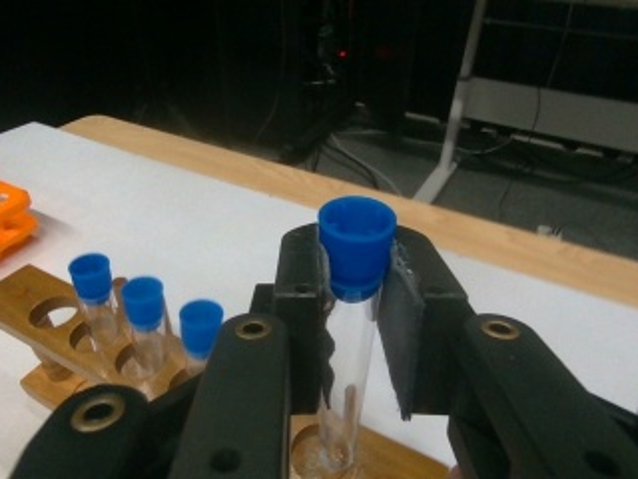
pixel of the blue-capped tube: (x=349, y=300)
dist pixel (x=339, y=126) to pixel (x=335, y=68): 0.27 metres
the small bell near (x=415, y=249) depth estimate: not in the image
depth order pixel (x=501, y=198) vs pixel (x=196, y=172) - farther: pixel (x=501, y=198)
